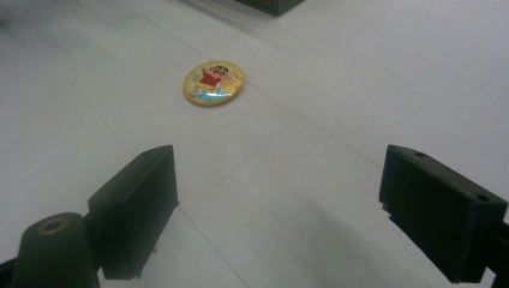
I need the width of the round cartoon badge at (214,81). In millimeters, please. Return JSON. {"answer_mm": 43}
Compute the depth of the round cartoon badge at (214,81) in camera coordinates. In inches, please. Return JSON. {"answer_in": 7.2}
